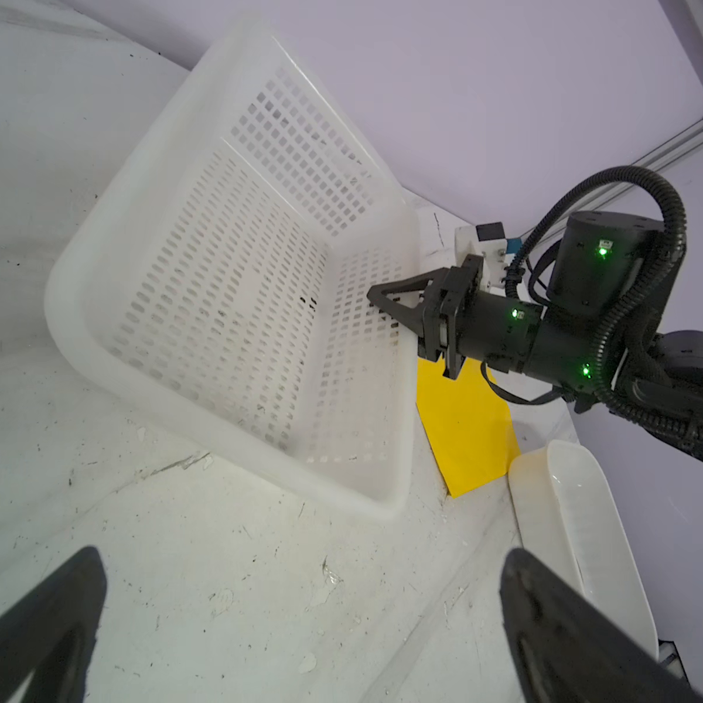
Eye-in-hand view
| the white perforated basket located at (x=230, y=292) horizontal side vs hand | Left. |
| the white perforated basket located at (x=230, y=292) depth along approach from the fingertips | 303 millimetres. |
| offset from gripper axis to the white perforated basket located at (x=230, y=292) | Left 69 millimetres, down 40 millimetres. |
